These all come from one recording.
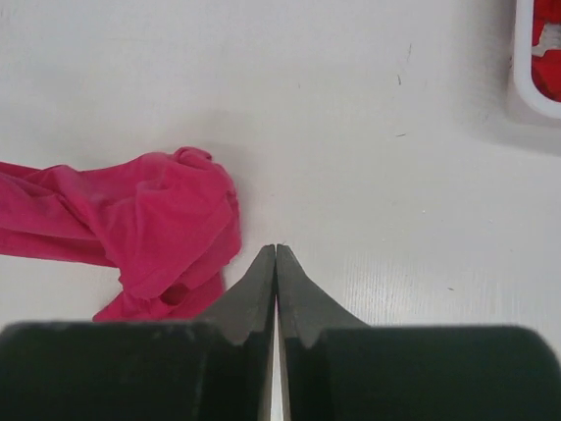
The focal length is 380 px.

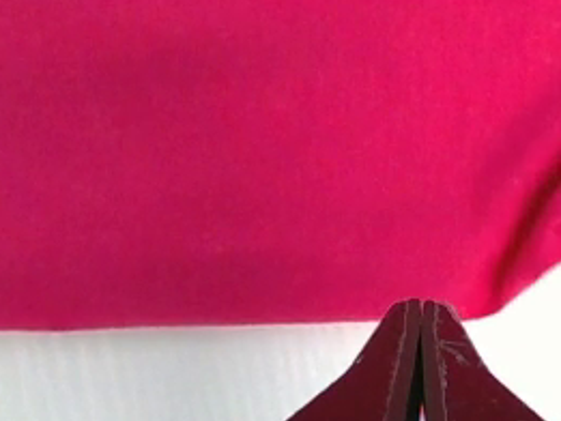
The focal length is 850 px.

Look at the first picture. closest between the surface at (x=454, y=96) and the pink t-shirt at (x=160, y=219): the pink t-shirt at (x=160, y=219)
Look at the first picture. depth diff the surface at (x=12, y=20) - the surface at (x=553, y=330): 0.141 meters
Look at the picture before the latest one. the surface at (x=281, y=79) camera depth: 0.458 meters
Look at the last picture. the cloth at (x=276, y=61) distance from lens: 0.231 meters
